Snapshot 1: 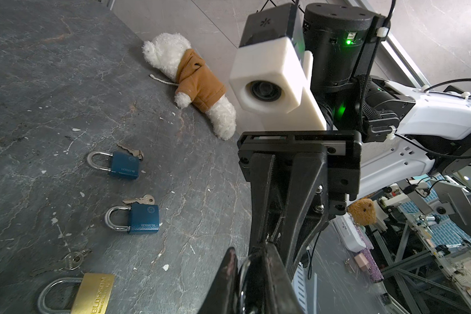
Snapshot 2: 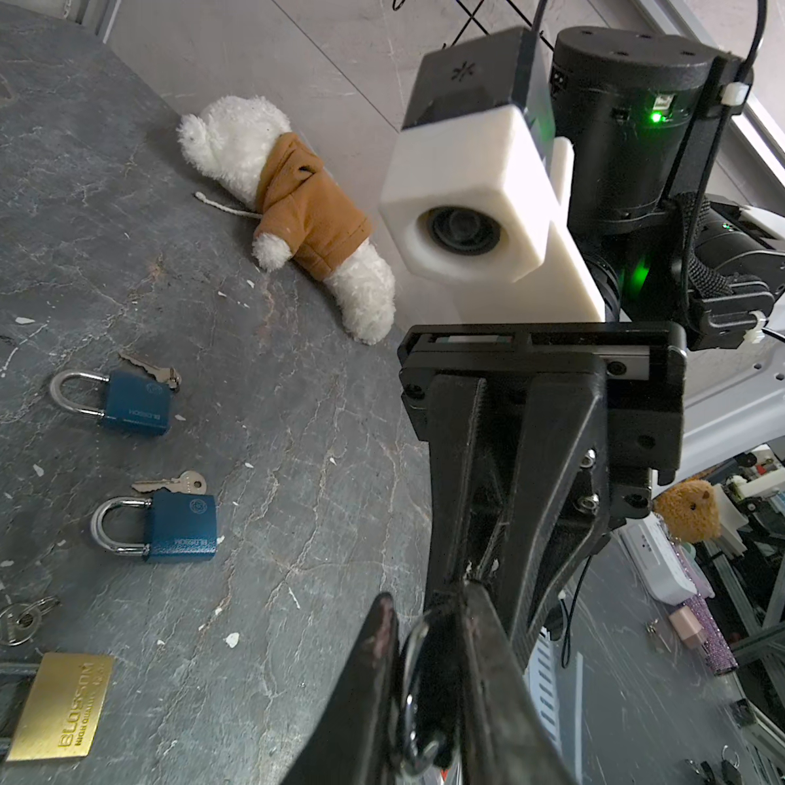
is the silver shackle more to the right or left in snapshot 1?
left
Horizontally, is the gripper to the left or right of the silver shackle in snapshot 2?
right
